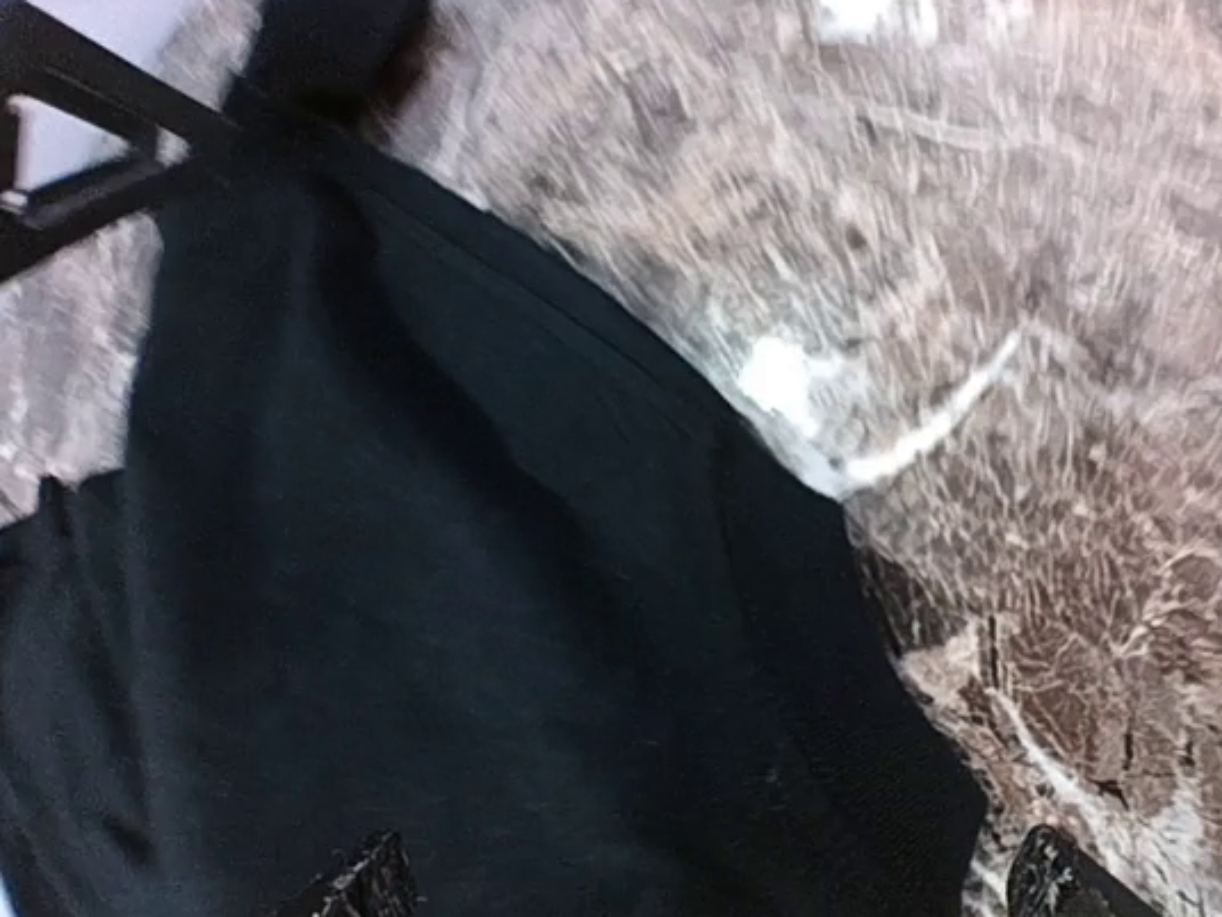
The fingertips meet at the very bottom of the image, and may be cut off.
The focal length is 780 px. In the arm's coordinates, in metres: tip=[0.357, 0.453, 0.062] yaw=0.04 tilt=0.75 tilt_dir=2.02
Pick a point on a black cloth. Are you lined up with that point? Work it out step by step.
Black cloth: pixel (438, 566)
Where the gripper would land if it went straight down: (794, 819)
Error right in the picture ≈ -0.077 m
Error up in the picture ≈ 0.048 m
Picture right, in the arm's axes = (cos(yaw), sin(yaw)) = (cos(0.04), sin(0.04)) = (0.999, 0.040)
Picture up, in the arm's axes = (-sin(yaw), cos(yaw)) = (-0.040, 0.999)
Move = error right × picture right + error up × picture up = -0.077 × (0.999, 0.040) + 0.048 × (-0.040, 0.999) = (-0.079, 0.045) m
Goal = tip + move = (0.357, 0.453) + (-0.079, 0.045) = (0.278, 0.498) m
Distance to move = √((-0.079)² + 0.045²) = 0.091 m
Lined up (within 0.02 m)? 0.091 ≥ 0.02, so no
